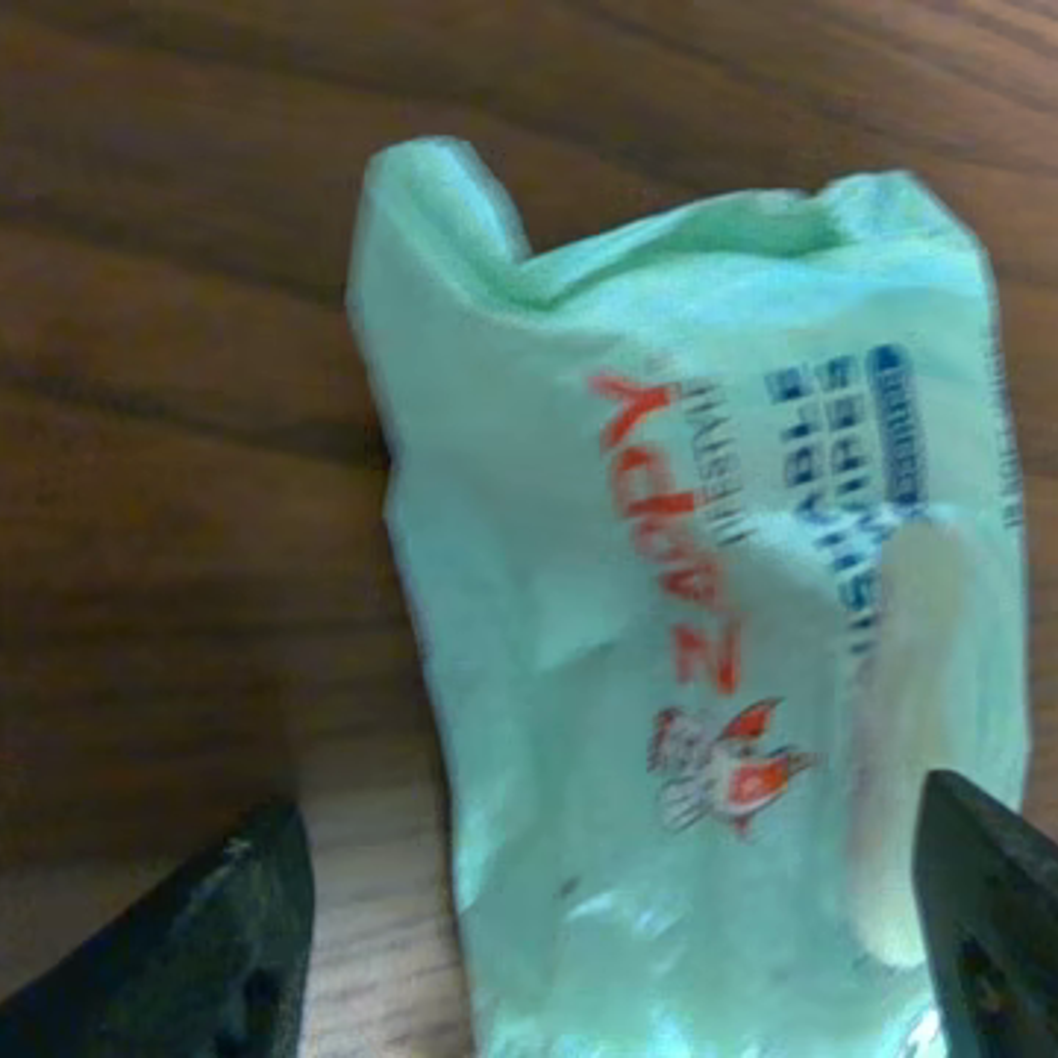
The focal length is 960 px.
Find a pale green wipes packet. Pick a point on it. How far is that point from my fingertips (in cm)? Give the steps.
Where the fingertips would meet: at (589, 875), depth ≈ 9.5 cm
Pale green wipes packet: at (706, 512), depth ≈ 8.0 cm
Ahead = object depth - fingertip depth = 8.0 - 9.5 = -1.5 cm
Right of the fingertips ≈ 1.0 cm
Down from the fingertips ≈ -3.6 cm
Distance = √(ahead² + right² + down²) = √((-1.5)² + 1.0² + (-3.6)²) = 4.0 cm
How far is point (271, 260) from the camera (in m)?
0.095
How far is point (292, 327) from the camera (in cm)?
9.6
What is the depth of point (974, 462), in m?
0.091
